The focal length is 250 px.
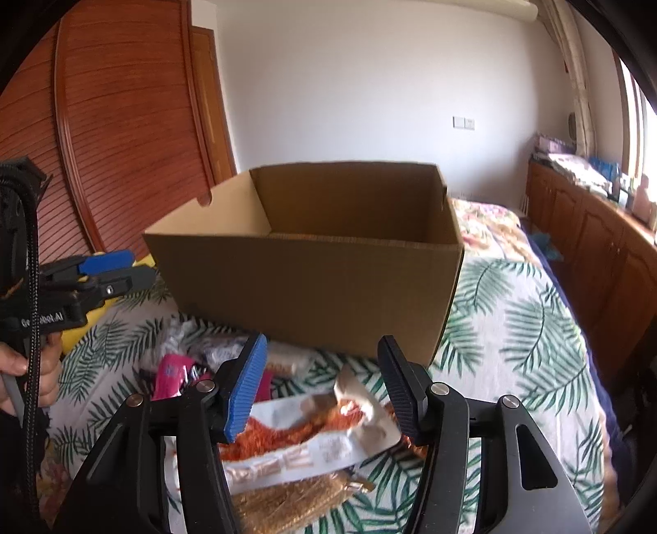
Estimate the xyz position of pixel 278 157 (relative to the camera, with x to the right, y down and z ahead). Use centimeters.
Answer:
(-37.4, -98.3, 199.4)

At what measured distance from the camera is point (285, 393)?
199 millimetres

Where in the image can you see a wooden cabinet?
(596, 255)

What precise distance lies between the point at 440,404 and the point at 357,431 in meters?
0.104

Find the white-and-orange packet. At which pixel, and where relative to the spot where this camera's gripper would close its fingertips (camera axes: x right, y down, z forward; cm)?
(304,444), offset (-1.2, 7.4, 0.6)

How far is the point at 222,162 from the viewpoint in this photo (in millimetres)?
1914

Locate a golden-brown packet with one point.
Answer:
(288, 501)

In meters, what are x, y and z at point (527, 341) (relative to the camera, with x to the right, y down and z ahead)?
(0.215, 0.072, 0.192)

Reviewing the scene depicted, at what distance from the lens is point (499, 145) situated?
138.4 cm

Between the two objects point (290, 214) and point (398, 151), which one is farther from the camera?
point (398, 151)

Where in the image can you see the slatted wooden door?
(123, 123)

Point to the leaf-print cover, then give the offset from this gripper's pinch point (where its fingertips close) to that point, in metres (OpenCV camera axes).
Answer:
[505, 329], offset (0.194, 0.024, 0.083)

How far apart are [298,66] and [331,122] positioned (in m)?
0.552

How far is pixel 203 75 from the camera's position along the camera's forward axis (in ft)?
4.656

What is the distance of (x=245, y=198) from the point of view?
1.279ft

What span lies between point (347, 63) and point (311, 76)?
0.297 meters

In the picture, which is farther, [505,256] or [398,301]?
[505,256]

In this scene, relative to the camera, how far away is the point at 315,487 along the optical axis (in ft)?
0.376

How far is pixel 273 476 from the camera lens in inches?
4.76

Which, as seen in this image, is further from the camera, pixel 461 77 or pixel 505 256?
pixel 461 77

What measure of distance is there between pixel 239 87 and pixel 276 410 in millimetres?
2343

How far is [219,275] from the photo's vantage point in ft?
0.691
